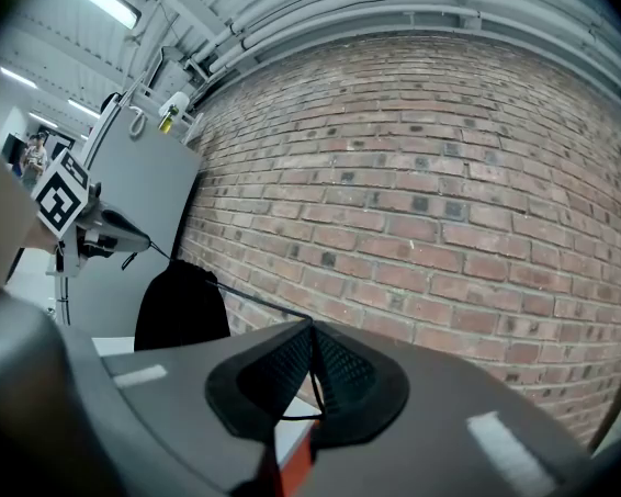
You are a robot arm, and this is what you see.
More than 2200 mm between the camera and the spot at column 217, row 101? no
The spot at column 381, row 142 nearer to the lens than the spot at column 236, row 222? yes
What is the true 3D distance from the spot at column 391, row 222 to the spot at column 382, row 132 (millimetres)? Roughly is fine. Digits only. 281
Tell me how much more distant the spot at column 346, row 121 is than the spot at column 391, row 222. Report lengths in millimetres. Roughly is fine. Digits only. 93
what is distance of the spot at column 382, row 132 to the camera
Report lengths in millimetres. Roughly is fine. Digits only. 397
Work out how far the spot at column 241, row 331 is from the camera's viewpoint. Report lengths in millimetres. Roughly is fine. Digits only. 507
